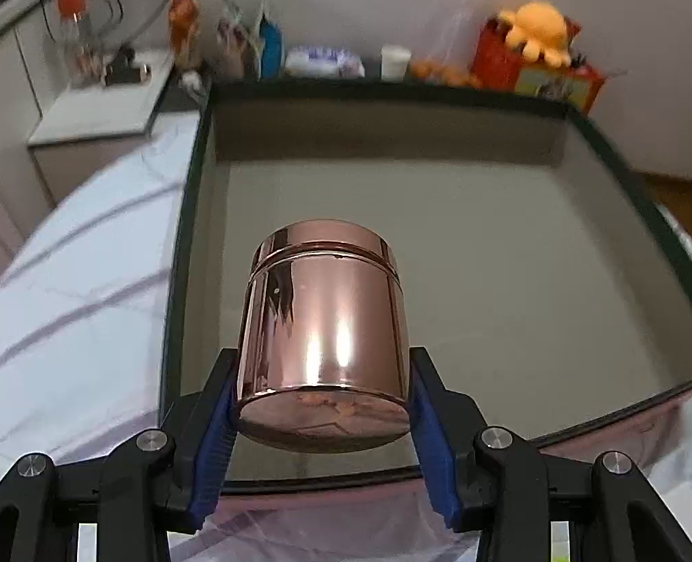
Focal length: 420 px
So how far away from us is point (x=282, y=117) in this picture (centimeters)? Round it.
26 centimeters
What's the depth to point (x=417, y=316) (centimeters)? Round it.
22 centimeters
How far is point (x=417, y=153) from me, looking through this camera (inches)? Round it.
12 inches
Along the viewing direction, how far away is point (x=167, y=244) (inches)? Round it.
9 inches
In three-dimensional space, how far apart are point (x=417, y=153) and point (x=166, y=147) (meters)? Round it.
0.19 meters
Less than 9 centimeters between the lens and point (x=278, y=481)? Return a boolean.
false
